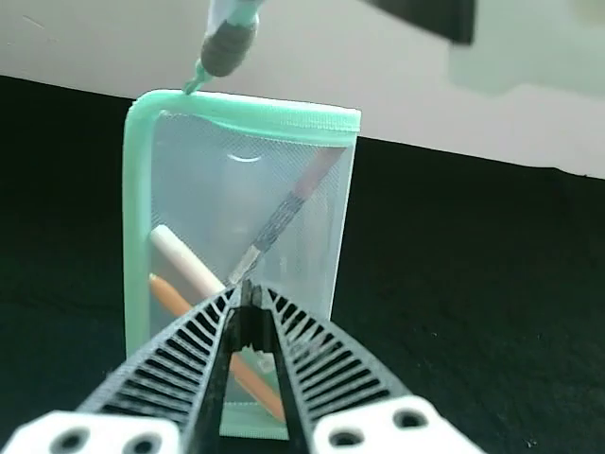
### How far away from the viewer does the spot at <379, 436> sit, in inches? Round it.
3 inches

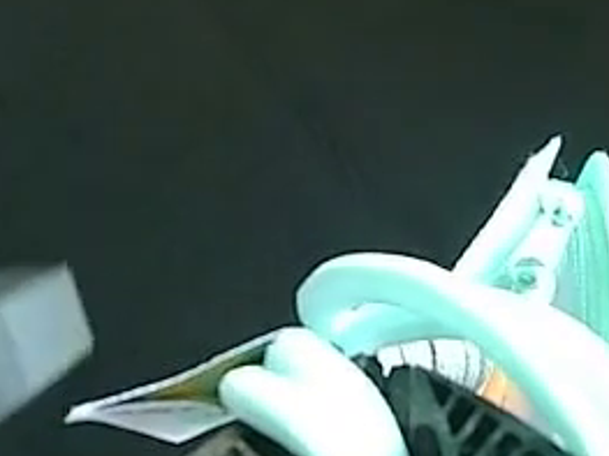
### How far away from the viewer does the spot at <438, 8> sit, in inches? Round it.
22 inches

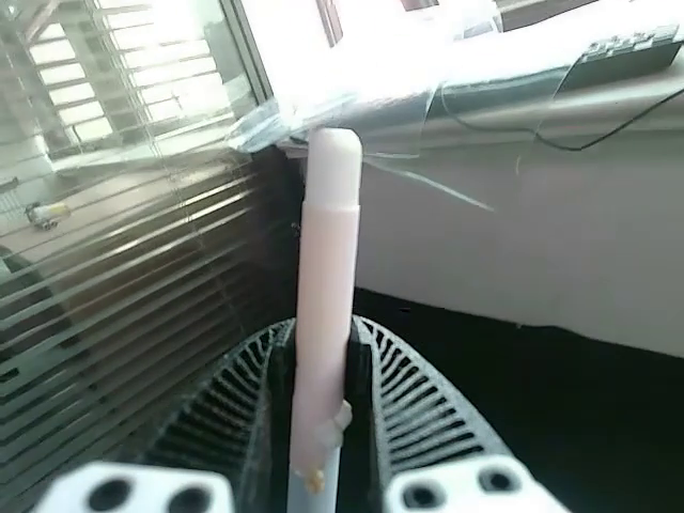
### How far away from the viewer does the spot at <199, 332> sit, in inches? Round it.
28 inches

